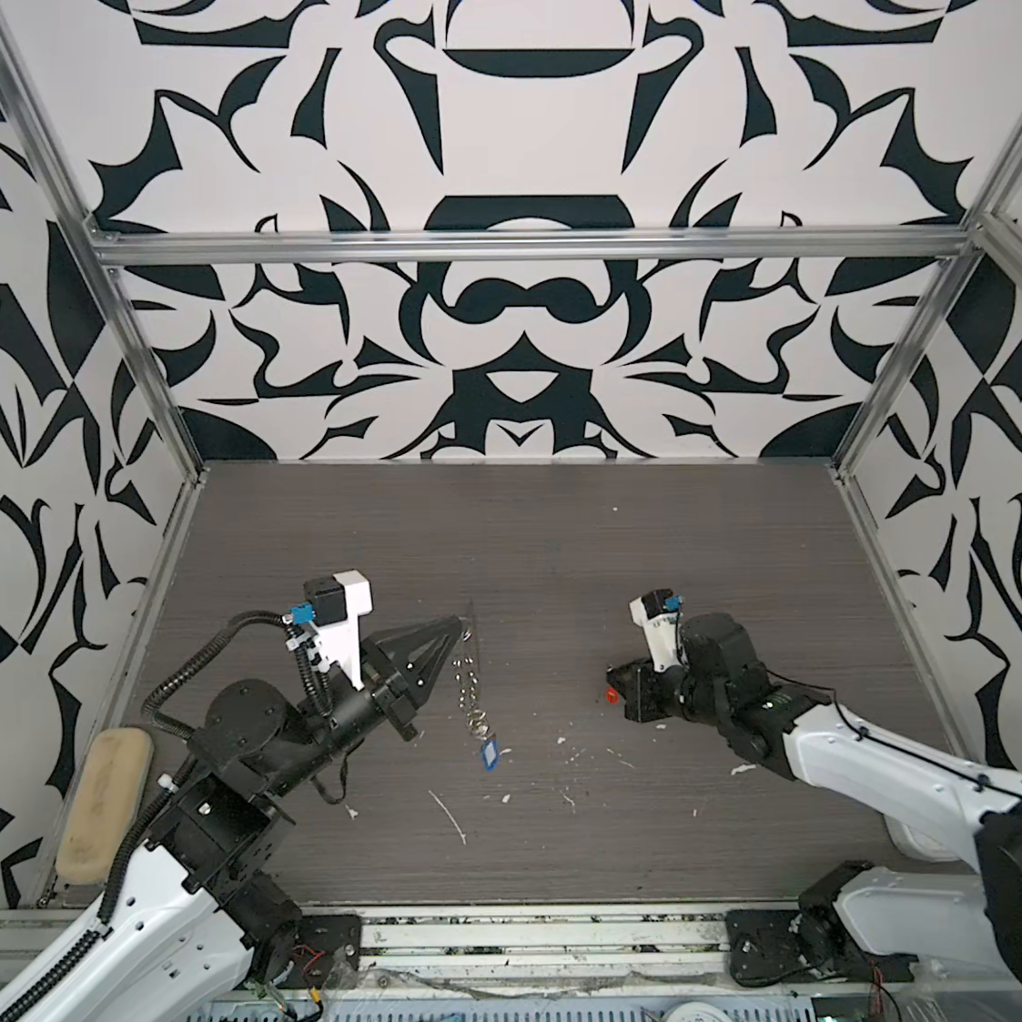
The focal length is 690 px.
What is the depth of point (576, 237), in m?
0.954
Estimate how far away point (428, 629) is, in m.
0.606
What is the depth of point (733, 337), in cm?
109.2
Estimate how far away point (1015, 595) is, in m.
0.878
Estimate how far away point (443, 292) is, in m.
1.028
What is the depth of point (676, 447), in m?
1.253
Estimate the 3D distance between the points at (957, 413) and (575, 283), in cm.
58.0
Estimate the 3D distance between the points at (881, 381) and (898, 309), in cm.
12.6
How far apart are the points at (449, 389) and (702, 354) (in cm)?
41.8
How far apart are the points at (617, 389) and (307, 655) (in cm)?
79.4
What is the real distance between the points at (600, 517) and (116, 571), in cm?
77.4
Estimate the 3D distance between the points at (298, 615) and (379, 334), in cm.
66.8
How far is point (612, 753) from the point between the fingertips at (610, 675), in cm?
10.7
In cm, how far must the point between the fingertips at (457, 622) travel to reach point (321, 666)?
13.0
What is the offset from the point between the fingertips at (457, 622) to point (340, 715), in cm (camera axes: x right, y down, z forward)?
-9.2, 6.8, -6.4
